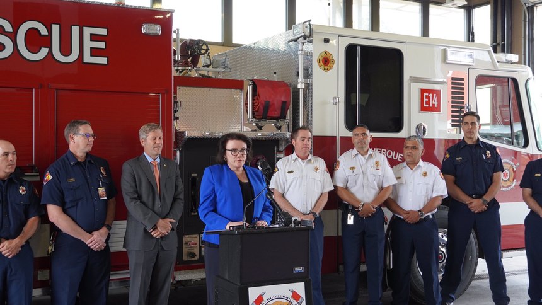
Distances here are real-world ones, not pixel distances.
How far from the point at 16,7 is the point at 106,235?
6.05ft

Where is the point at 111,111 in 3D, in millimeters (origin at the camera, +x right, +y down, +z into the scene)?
(-1279, -332, 4551)

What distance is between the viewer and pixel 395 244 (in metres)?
5.57

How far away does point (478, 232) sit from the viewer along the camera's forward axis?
558cm

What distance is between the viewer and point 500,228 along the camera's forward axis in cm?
557

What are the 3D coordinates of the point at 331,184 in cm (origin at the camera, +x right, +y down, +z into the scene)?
(56, 29, 524)

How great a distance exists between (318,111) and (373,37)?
968 mm

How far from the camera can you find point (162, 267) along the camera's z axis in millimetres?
4492

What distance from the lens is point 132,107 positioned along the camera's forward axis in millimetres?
4617

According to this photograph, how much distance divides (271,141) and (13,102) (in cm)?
230

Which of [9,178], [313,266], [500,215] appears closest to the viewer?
[9,178]

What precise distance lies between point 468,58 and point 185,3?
8.38m

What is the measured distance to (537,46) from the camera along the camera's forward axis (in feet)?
48.9

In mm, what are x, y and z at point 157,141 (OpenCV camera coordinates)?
(-884, -86, 4398)

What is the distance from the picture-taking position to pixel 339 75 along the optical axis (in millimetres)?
5488

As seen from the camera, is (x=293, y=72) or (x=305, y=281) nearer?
(x=305, y=281)

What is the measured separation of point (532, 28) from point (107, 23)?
42.2 ft

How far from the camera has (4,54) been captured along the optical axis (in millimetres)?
4203

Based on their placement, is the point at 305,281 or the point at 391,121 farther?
the point at 391,121

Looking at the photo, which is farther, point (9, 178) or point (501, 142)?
point (501, 142)

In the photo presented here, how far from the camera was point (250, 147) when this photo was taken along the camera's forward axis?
167 inches

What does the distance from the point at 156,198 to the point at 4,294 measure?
1.27 m

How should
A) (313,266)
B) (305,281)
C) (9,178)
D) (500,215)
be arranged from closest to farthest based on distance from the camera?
(305,281), (9,178), (313,266), (500,215)
